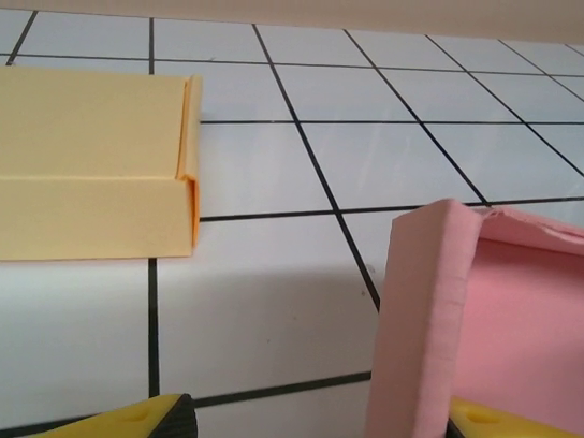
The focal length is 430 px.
the pink paper box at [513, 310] forward offset from the fingertips along the gripper's pointing direction: 4.1cm.
end effector lateral offset to the pink paper box: 6.4cm to the right.
